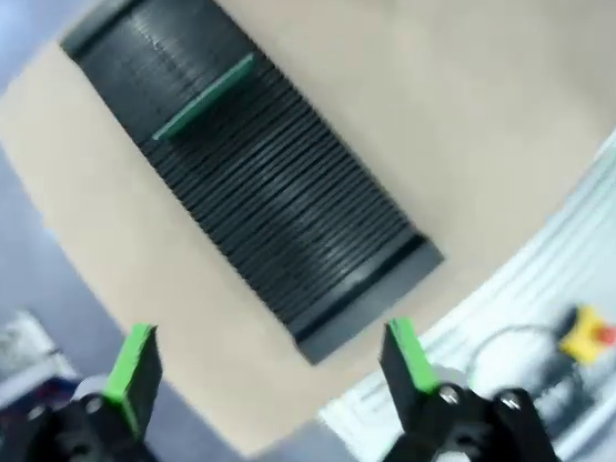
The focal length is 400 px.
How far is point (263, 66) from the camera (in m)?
0.42
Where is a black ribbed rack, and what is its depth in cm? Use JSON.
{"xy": [260, 171], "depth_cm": 42.0}
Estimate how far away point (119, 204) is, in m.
0.45
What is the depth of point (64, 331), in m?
1.39
